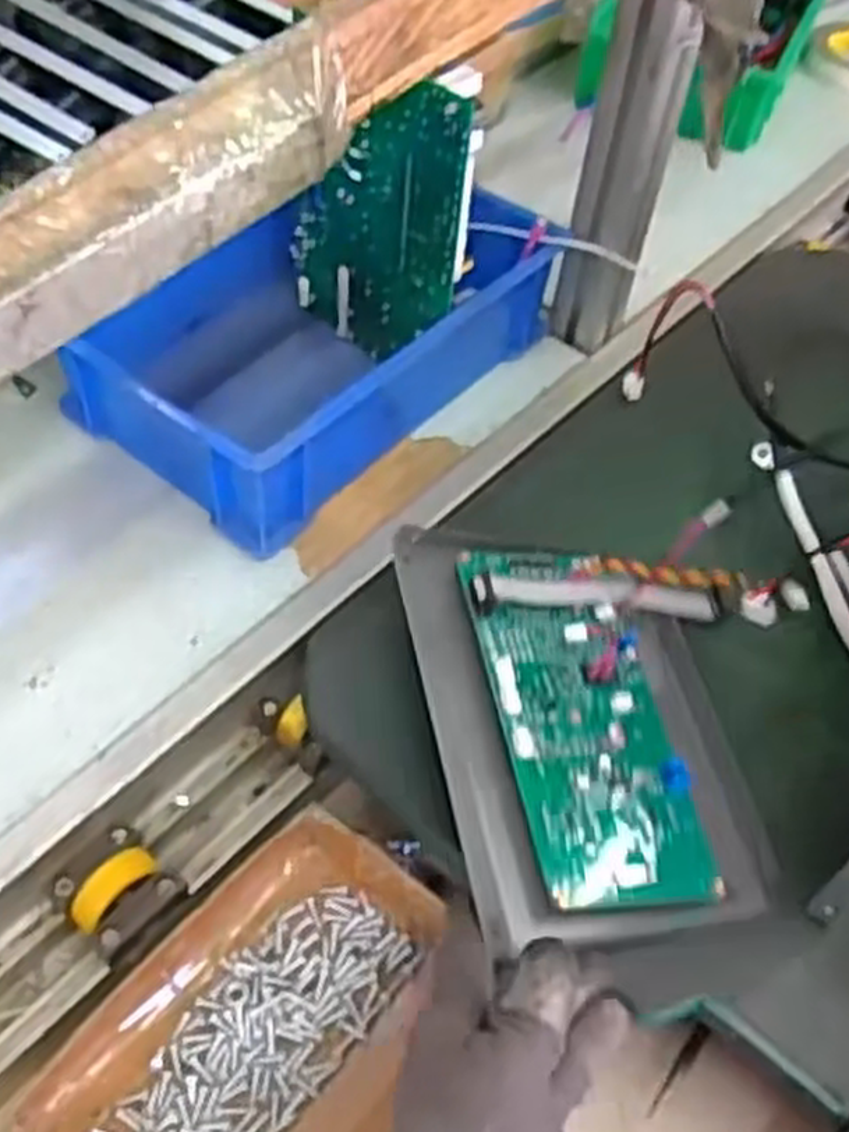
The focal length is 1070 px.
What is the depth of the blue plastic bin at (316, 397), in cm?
70.9
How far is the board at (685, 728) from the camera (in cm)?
54.5
